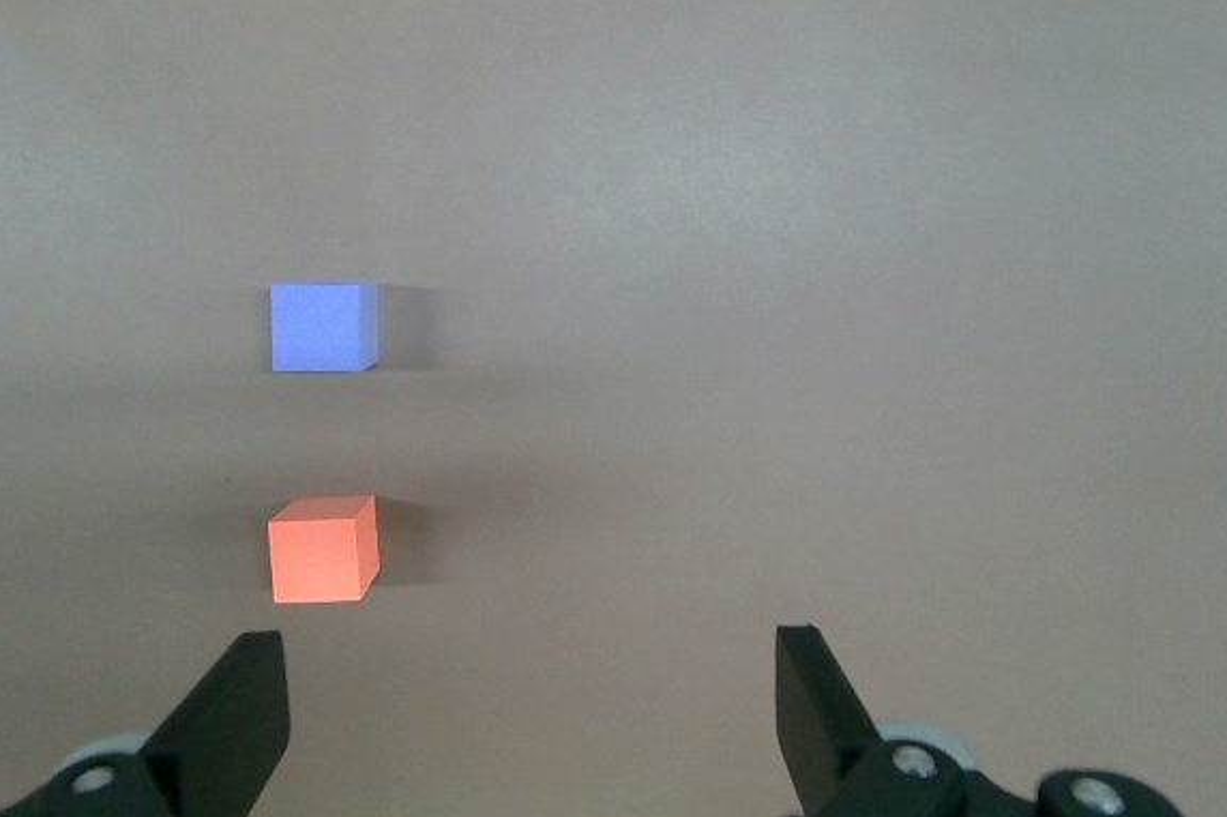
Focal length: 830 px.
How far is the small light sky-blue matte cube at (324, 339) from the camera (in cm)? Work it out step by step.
Physical span ~ 6.0 cm
Edge pixels: (324, 284), (324, 372)
Span in the image = 372 - 284 = 88 px
Depth = focal length * physical span / span in the image = 830 * 6.0 / 88 = 56.6 cm
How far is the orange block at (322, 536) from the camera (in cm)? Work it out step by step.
Physical span ~ 7.5 cm
Edge pixels: (321, 497), (326, 600)
Span in the image = sqrt((326 - 321)**2 + (600 - 497)**2) = 103 px
Depth = focal length * physical span / span in the image = 830 * 7.5 / 103 = 60.4 cm
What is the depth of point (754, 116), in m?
0.613
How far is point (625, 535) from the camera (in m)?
0.648
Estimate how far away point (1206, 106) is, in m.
0.616
